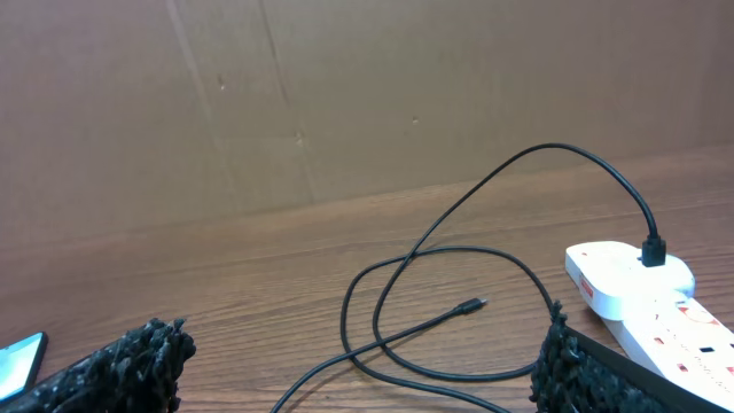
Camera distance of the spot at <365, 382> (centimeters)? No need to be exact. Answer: Roughly 30 centimeters from the viewpoint.
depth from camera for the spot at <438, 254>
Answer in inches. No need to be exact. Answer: Roughly 18 inches.
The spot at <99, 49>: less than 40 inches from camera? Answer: yes
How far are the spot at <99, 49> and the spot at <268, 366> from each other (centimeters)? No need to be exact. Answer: My estimate is 57 centimeters.
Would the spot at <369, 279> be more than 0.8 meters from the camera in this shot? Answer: no
